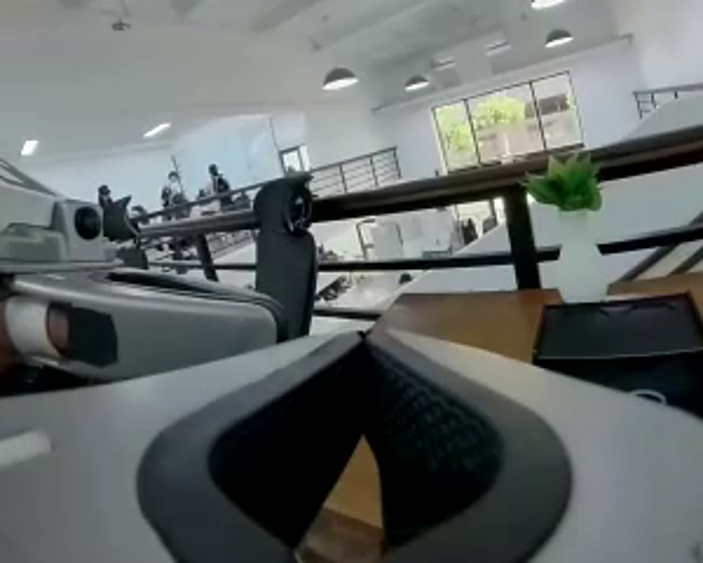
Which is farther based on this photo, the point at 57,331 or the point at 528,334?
the point at 528,334

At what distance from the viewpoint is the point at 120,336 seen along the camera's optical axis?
0.401 feet

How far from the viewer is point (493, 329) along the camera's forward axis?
0.746 m

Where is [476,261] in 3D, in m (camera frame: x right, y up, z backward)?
(0.346, 0.045, -0.965)

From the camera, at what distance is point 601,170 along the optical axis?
0.665 m

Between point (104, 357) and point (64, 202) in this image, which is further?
point (64, 202)

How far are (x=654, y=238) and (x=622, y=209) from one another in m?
1.395

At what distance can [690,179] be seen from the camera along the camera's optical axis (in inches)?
60.77

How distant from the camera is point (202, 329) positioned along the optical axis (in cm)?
12.7

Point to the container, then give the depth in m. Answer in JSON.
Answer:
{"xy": [631, 353], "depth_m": 0.441}

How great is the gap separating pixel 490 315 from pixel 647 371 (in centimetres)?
38.7

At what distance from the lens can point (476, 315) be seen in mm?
818

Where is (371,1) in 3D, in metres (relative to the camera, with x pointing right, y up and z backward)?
(0.280, 4.221, -4.270)

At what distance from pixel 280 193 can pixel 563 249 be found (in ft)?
2.422

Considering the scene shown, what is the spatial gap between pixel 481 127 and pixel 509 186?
21.111ft

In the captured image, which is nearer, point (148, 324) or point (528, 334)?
point (148, 324)

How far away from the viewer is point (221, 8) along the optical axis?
390.7 cm

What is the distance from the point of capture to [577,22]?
4535 millimetres
